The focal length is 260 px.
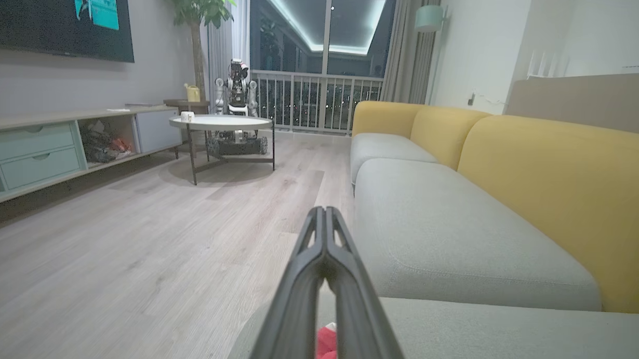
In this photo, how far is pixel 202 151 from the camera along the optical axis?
2602 millimetres

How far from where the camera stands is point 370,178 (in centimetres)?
121.6

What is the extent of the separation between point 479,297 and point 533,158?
63.6cm

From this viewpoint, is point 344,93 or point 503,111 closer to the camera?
point 503,111

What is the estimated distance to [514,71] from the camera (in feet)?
4.868

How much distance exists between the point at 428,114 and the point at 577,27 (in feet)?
3.260

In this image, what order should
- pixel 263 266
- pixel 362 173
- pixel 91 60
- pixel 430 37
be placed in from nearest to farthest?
pixel 263 266 < pixel 362 173 < pixel 91 60 < pixel 430 37

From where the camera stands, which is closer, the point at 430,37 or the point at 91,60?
the point at 91,60

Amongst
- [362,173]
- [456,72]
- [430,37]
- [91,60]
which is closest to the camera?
[362,173]

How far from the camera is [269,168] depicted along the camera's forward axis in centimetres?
226.1

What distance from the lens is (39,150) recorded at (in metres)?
1.253

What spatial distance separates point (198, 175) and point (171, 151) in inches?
33.75

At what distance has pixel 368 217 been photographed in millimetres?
931

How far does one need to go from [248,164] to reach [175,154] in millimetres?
794

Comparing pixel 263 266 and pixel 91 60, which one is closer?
pixel 263 266

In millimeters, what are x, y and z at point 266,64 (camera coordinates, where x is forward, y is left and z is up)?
(3331, 712, 1532)

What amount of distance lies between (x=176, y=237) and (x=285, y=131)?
2.531 metres

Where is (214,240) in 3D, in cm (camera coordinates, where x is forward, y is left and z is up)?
(121.1, 50.1, -29.2)

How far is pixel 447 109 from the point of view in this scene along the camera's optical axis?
1.865 m

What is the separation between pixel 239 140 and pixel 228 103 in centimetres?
38.9

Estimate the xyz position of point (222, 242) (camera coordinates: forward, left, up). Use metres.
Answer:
(1.206, 0.460, -0.296)

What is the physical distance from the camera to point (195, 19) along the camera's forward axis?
96.68 inches

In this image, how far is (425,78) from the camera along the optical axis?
300.9 centimetres
